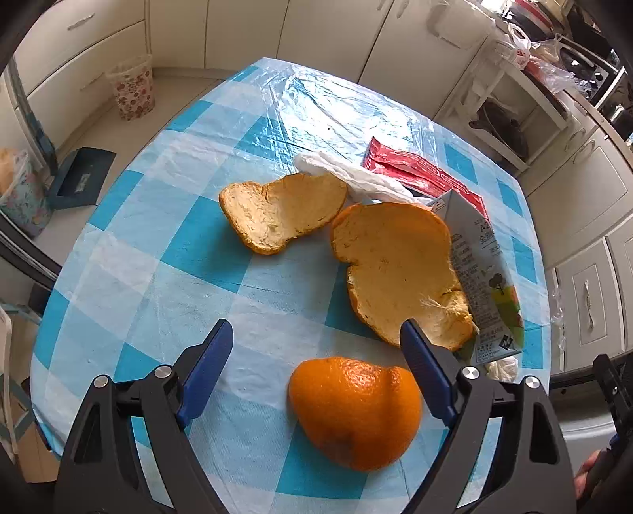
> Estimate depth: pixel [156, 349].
Maybe 108mm.
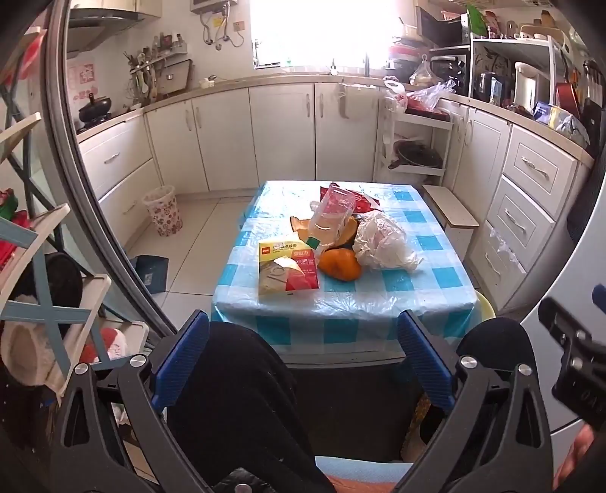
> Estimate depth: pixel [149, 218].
Maybe 1292mm.
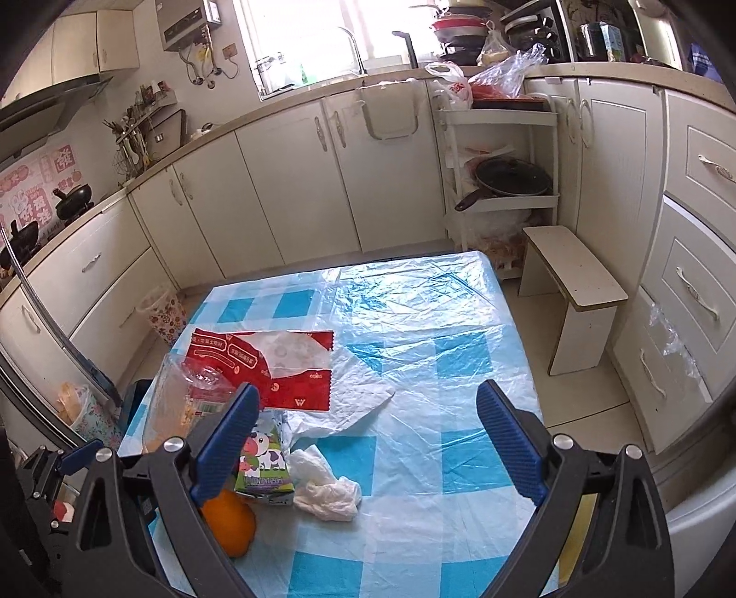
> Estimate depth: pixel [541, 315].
Maybe 791mm.
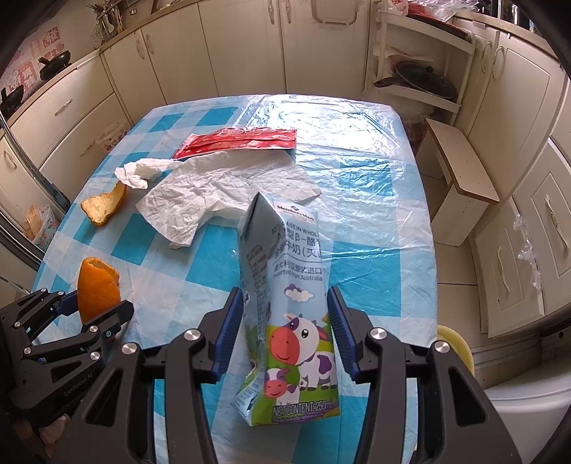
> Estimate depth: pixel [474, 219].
Maybe 481mm.
